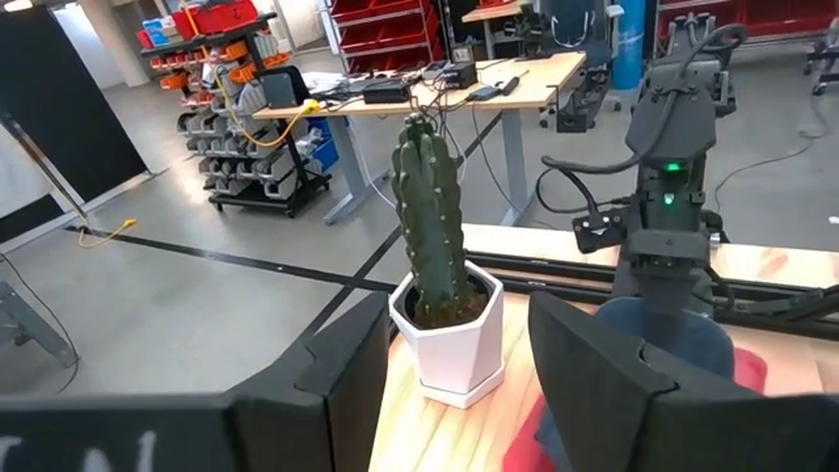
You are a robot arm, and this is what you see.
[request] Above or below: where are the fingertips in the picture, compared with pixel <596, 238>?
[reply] below
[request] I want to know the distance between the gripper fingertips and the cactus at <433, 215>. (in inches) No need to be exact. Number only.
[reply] 12
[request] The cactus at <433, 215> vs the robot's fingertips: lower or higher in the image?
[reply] higher
